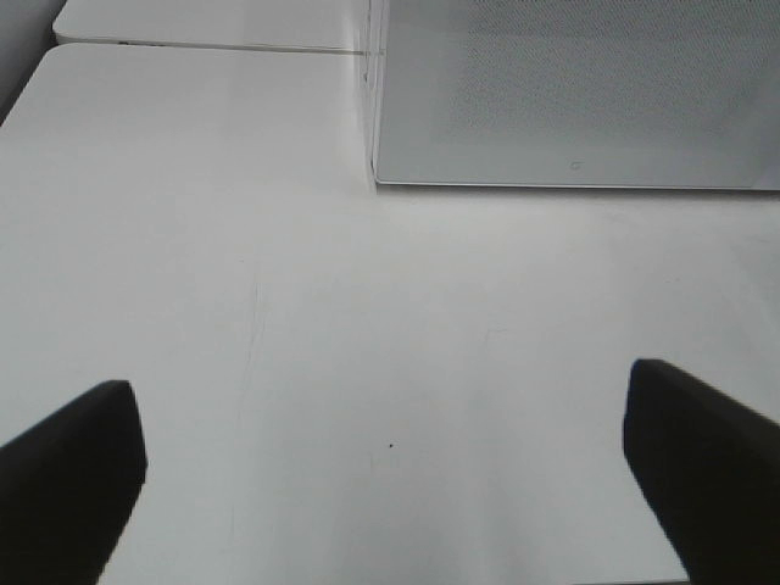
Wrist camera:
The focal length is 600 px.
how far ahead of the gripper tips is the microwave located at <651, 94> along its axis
322 millimetres

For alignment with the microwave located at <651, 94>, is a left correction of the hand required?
no

